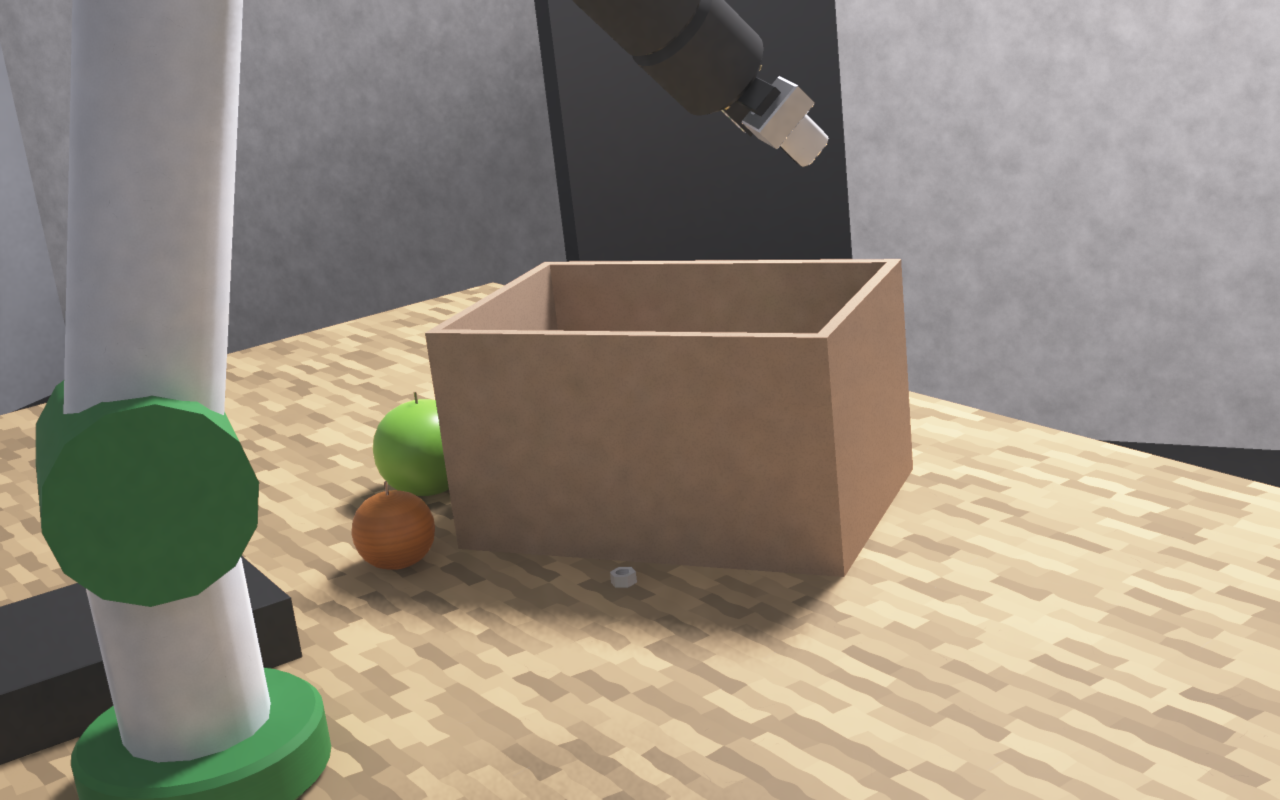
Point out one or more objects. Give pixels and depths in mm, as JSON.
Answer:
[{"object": "nut", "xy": [623, 577], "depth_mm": 1107}]

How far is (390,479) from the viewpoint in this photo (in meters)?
1.295

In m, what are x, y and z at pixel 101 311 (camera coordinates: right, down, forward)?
(-0.271, -0.045, 0.807)

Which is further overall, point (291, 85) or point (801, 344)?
point (291, 85)

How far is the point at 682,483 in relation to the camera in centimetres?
111.3

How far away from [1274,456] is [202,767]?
9.268ft

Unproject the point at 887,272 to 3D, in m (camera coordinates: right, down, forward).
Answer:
(0.181, -0.093, 1.175)

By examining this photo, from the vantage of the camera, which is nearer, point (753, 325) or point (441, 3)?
point (753, 325)

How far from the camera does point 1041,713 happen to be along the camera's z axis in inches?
35.20

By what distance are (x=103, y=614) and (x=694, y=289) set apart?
0.567m

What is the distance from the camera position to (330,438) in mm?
1488

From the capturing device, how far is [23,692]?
3.161 feet

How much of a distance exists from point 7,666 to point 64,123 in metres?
3.762

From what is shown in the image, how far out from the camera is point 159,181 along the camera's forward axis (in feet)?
2.598

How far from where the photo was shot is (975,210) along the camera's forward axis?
3387 mm

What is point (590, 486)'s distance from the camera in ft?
3.748

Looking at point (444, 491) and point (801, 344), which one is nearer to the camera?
point (801, 344)

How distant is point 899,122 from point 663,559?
2.422 m
